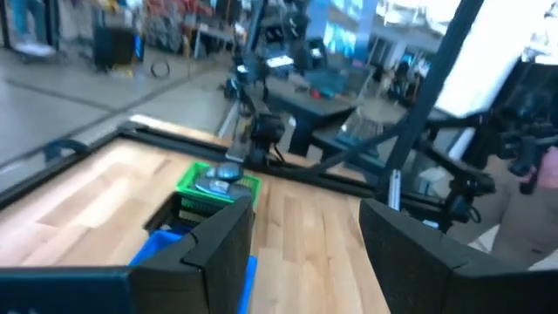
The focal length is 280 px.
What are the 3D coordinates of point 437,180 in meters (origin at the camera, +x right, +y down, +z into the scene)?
(0.456, 0.059, 0.821)

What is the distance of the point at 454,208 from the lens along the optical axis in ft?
2.663

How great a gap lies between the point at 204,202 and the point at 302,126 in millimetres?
511

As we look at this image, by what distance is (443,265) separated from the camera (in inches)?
2.37

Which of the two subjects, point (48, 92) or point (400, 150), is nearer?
point (400, 150)

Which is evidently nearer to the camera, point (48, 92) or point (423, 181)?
point (423, 181)

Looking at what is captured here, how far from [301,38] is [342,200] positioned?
41.0cm

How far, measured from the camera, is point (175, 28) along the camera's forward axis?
12.536 feet

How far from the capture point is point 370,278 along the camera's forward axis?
516 millimetres

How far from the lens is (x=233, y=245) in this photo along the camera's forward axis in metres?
0.078

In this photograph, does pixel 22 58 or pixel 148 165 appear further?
pixel 22 58

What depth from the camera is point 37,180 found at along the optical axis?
19.24 inches

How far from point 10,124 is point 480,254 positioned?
2931 millimetres

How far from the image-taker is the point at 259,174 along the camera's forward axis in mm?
734

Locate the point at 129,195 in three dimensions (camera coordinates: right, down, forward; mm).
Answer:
(-287, 68, 530)

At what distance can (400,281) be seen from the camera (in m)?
0.078

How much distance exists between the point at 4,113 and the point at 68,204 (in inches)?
100.02

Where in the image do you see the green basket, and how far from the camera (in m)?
(214,185), 0.516 m
